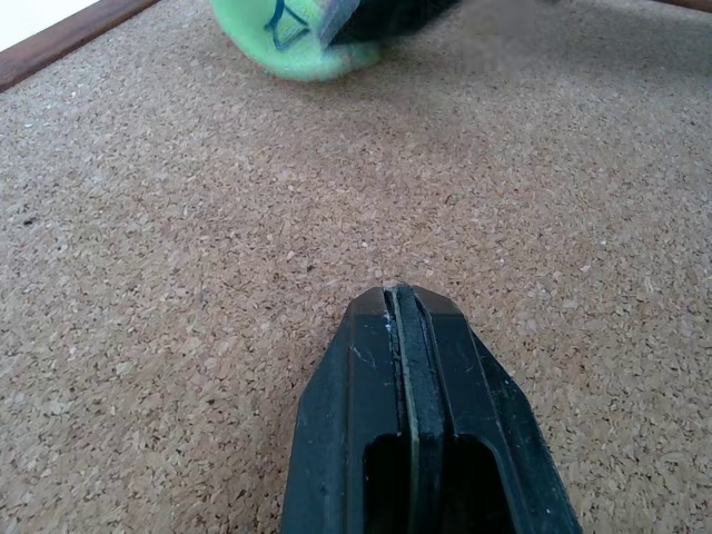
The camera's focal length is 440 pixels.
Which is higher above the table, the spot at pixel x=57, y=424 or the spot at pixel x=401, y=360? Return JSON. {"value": "spot at pixel x=401, y=360"}
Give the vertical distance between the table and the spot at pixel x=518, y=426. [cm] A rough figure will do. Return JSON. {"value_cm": 3}
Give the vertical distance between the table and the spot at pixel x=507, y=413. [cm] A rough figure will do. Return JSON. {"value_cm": 3}
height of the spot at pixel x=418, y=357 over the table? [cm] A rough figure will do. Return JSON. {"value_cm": 3}
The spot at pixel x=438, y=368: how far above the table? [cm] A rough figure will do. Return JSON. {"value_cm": 3}
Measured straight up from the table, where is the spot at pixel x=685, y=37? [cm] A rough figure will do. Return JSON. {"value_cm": 0}
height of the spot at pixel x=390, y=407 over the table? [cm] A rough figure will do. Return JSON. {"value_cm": 3}
